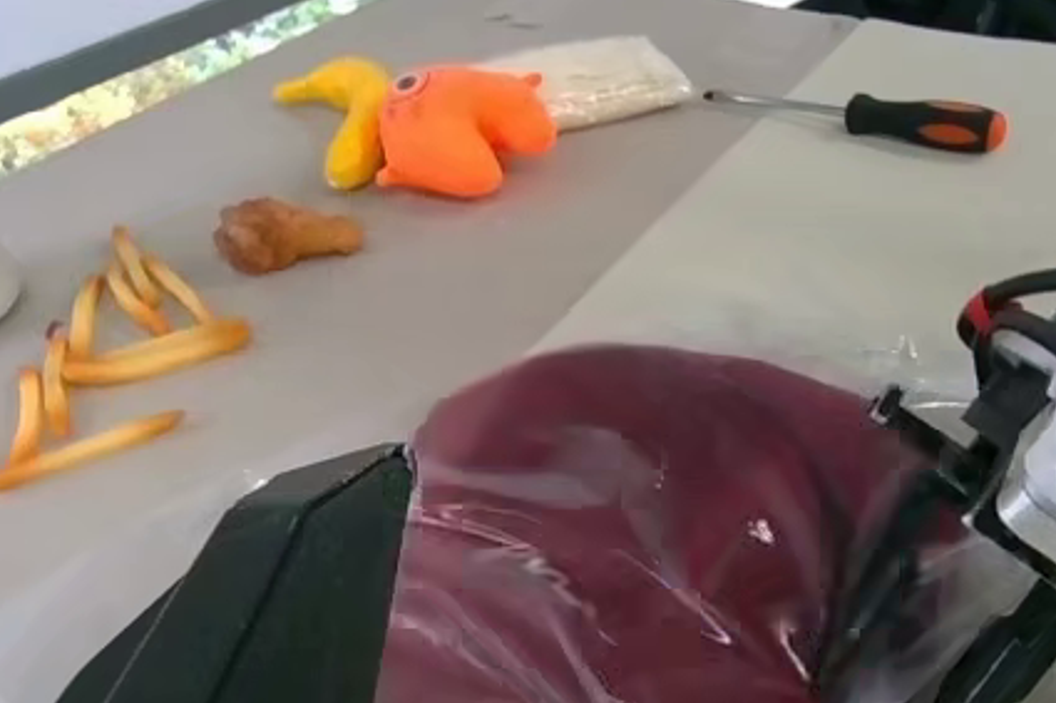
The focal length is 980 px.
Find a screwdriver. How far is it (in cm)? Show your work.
Location: (940, 125)
Endpoints: (706, 99), (1005, 133)
Apparent span = sqrt((1005 - 706)^2 + (133 - 99)^2) = 301 px
Actual span: about 17.1 cm
Distance from the camera = focal length * actual span / apparent span = 980 * 17.1 / 301 = 55.7 cm
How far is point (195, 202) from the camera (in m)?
0.495
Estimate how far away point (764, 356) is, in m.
0.383
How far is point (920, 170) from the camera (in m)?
0.502
